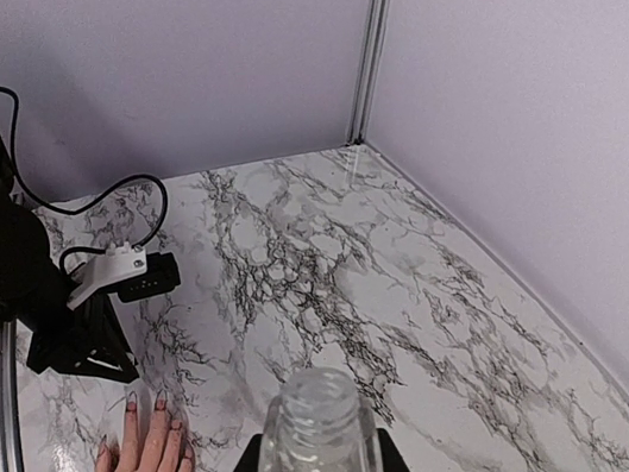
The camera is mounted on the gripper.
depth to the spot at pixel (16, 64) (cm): 49.4
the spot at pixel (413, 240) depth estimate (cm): 64.7
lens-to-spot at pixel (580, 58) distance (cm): 43.7
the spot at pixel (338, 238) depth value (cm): 63.0
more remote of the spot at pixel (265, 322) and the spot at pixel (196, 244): spot at pixel (196, 244)
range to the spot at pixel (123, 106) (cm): 64.1
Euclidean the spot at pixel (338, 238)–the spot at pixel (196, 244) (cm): 21.4
